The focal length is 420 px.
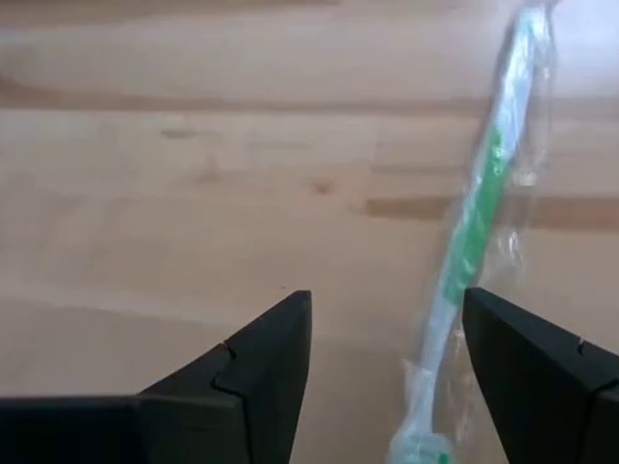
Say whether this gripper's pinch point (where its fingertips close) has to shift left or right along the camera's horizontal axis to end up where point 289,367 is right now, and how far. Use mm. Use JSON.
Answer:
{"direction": "left", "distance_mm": 26}

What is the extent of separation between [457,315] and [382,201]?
4.5cm

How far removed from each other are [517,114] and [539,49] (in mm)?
32

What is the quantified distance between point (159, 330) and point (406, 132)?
0.110 metres

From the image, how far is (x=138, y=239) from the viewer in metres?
0.163

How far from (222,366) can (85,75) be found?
20.3 cm

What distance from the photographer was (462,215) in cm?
13.1

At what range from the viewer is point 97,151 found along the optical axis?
7.49 inches

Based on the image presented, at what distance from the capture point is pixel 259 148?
0.546ft

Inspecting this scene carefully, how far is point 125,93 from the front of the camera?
7.98 inches

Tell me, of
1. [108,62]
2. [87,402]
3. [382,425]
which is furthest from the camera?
[108,62]

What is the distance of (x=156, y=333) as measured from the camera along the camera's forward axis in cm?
14.4

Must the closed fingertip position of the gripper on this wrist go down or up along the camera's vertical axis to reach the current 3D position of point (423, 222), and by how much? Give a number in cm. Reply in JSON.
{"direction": "up", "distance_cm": 2.2}

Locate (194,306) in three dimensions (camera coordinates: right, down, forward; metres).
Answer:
(-0.038, 0.025, 0.144)

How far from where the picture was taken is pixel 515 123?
14.0 cm

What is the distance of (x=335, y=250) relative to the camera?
13.8 centimetres

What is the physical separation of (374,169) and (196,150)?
7.4 cm

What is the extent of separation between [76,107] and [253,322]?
0.173m

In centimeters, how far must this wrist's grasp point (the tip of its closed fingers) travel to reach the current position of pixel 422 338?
2.0

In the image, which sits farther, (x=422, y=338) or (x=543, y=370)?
(x=422, y=338)

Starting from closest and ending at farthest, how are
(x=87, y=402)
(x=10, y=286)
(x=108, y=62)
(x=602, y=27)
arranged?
(x=87, y=402), (x=602, y=27), (x=10, y=286), (x=108, y=62)

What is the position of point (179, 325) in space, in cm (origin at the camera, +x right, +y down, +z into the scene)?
(-4.2, 3.1, 14.2)

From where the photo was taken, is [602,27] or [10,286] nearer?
[602,27]

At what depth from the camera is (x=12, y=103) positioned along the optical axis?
8.71 inches

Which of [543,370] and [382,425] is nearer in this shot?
[543,370]

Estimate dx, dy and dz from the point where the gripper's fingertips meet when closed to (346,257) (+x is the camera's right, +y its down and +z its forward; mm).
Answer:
(-10, -10, 29)

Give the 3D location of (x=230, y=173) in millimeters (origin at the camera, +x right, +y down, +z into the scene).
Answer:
(-30, -23, 165)
